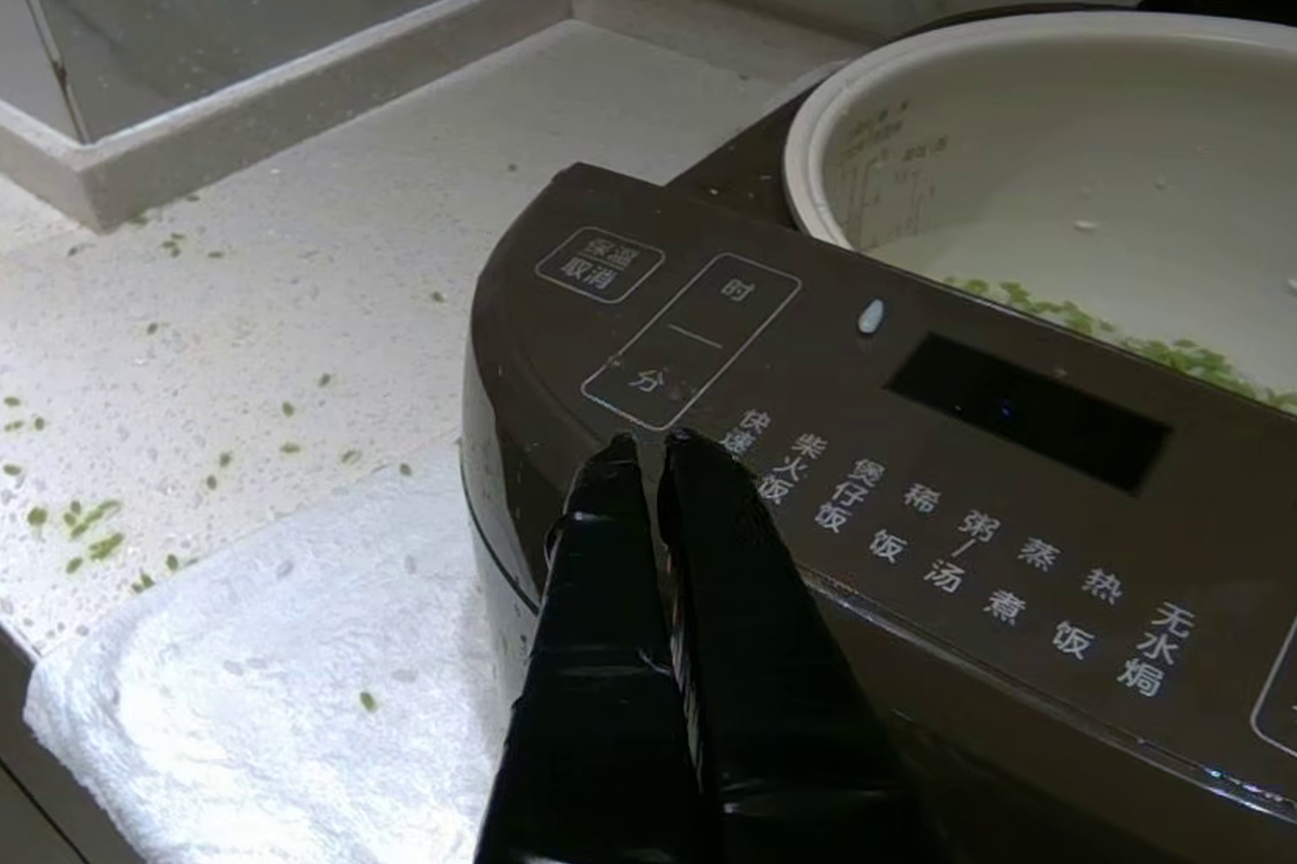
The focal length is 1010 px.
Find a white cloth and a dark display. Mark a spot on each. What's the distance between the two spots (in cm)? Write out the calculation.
White cloth: at (292, 800), depth: about 33.1 cm
Dark display: at (968, 384), depth: about 17.0 cm
Difference in the image plane: about 19.9 cm
Depth difference = 33.1 - 17.0 = 16.1 cm
Distance = sqrt(difference in the image plane^2 + depth difference^2) = sqrt(19.9^2 + 16.1^2) = 25.6 cm
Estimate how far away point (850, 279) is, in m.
0.189
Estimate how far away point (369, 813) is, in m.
0.328
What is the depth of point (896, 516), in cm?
15.5
